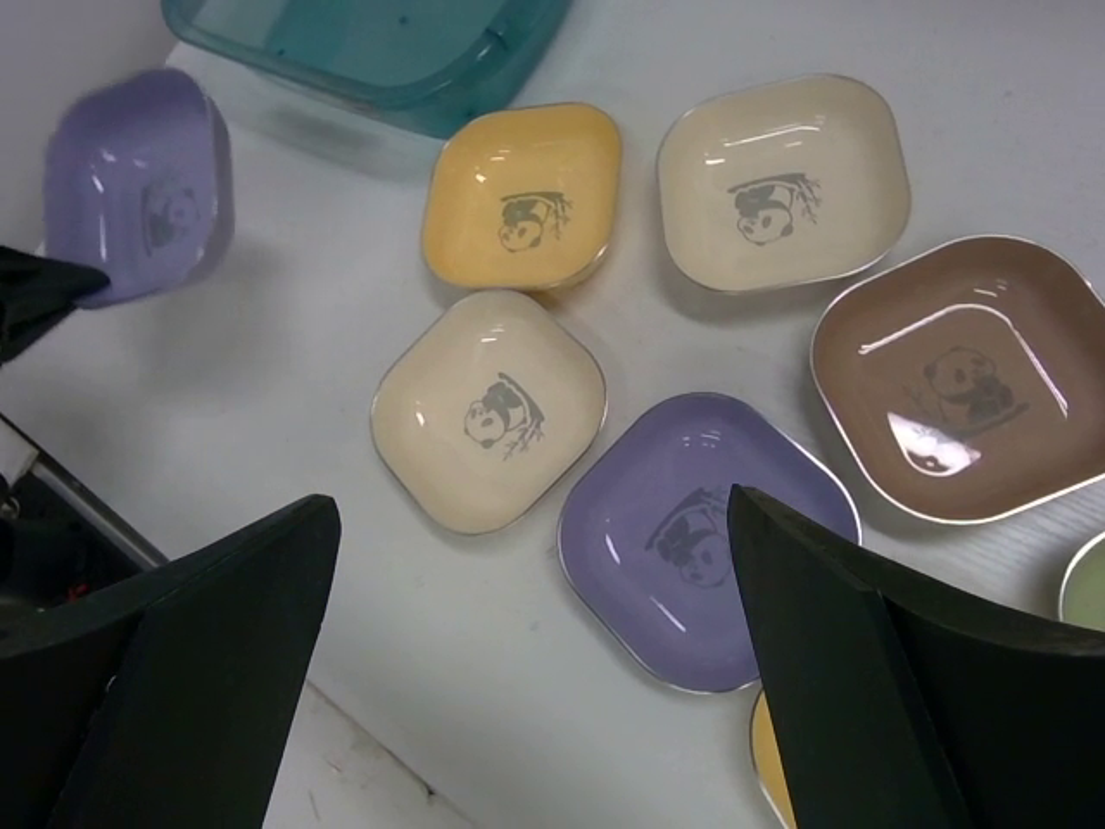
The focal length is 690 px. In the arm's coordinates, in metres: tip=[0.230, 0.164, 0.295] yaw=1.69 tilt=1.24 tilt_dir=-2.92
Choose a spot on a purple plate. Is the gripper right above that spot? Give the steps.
Purple plate: pixel (646, 560)
Where the gripper would land: (689, 607)
Offset right in the image ≈ -0.023 m
Offset up in the image ≈ 0.028 m
Image right, in the arm's axes = (cos(yaw), sin(yaw)) = (cos(1.69), sin(1.69)) = (-0.119, 0.993)
Image up, in the arm's axes = (-sin(yaw), cos(yaw)) = (-0.993, -0.119)
Move = offset right · image right + offset up · image up = -0.023 · (-0.119, 0.993) + 0.028 · (-0.993, -0.119) = (-0.025, -0.026) m
Goal = tip + move = (0.230, 0.164) + (-0.025, -0.026) = (0.205, 0.138) m
Length of the move = √((-0.025)² + (-0.026)²) = 0.036 m
Lined up (within 0.02 m)? 0.036 ≥ 0.02, so no
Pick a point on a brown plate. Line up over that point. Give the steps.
Brown plate: pixel (957, 363)
Where the gripper would land: (689, 607)
Offset right in the image ≈ 0.162 m
Offset up in the image ≈ 0.126 m
Image right, in the arm's axes = (cos(yaw), sin(yaw)) = (cos(1.69), sin(1.69)) = (-0.119, 0.993)
Image up, in the arm's axes = (-sin(yaw), cos(yaw)) = (-0.993, -0.119)
Move = offset right · image right + offset up · image up = 0.162 · (-0.119, 0.993) + 0.126 · (-0.993, -0.119) = (-0.144, 0.146) m
Goal = tip + move = (0.230, 0.164) + (-0.144, 0.146) = (0.086, 0.310) m
Length of the move = √((-0.144)² + 0.146²) = 0.205 m
Lined up already (within 0.02 m)? 0.205 ≥ 0.02, so no
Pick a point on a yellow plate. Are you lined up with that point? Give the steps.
Yellow plate: pixel (524, 190)
Where the gripper would land: (689, 607)
Offset right in the image ≈ -0.096 m
Offset up in the image ≈ 0.302 m
Image right, in the arm's axes = (cos(yaw), sin(yaw)) = (cos(1.69), sin(1.69)) = (-0.119, 0.993)
Image up, in the arm's axes = (-sin(yaw), cos(yaw)) = (-0.993, -0.119)
Move = offset right · image right + offset up · image up = -0.096 · (-0.119, 0.993) + 0.302 · (-0.993, -0.119) = (-0.288, -0.131) m
Goal = tip + move = (0.230, 0.164) + (-0.288, -0.131) = (-0.058, 0.033) m
Length of the move = √((-0.288)² + (-0.131)²) = 0.316 m
Lined up (within 0.02 m)? 0.316 ≥ 0.02, so no
